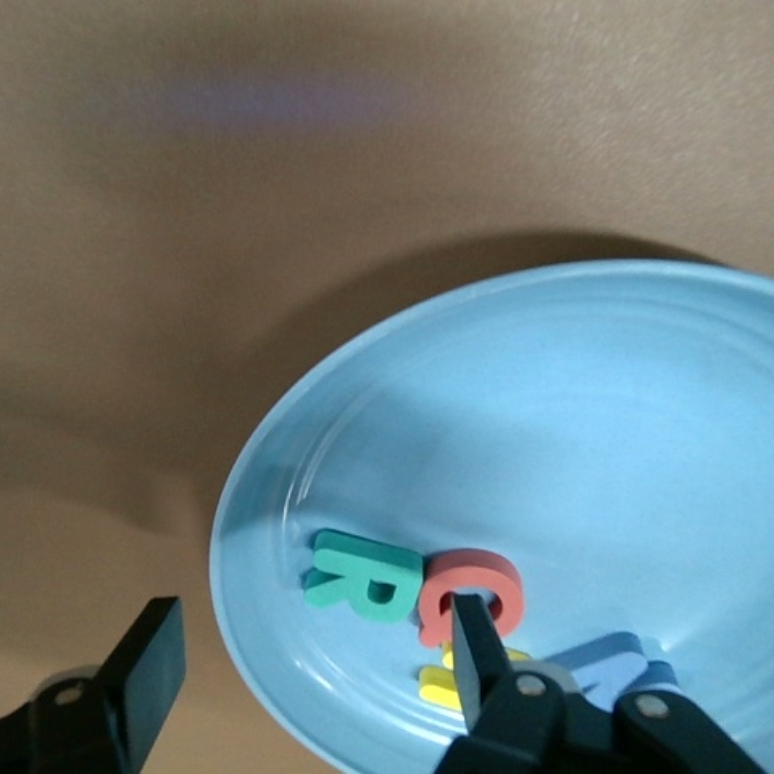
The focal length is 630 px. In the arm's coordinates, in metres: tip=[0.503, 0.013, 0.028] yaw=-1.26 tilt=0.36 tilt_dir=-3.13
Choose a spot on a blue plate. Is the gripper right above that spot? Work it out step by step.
Blue plate: at (639, 428)
Where the gripper would land: (329, 557)
Error right in the image: about 0.082 m
Error up in the image: about 0.044 m
Image right, in the arm's axes = (cos(yaw), sin(yaw)) = (cos(-1.26), sin(-1.26)) = (0.306, -0.952)
Image up, in the arm's axes = (-sin(yaw), cos(yaw)) = (0.952, 0.306)
Move = error right * image right + error up * image up = 0.082 * (0.306, -0.952) + 0.044 * (0.952, 0.306) = (0.067, -0.065) m
New position = tip + move = (0.503, 0.013) + (0.067, -0.065) = (0.570, -0.052) m
Length of the move = sqrt(0.067^2 + (-0.065)^2) = 0.093 m
Lined up (within 0.02 m)? 0.093 >= 0.02, so no
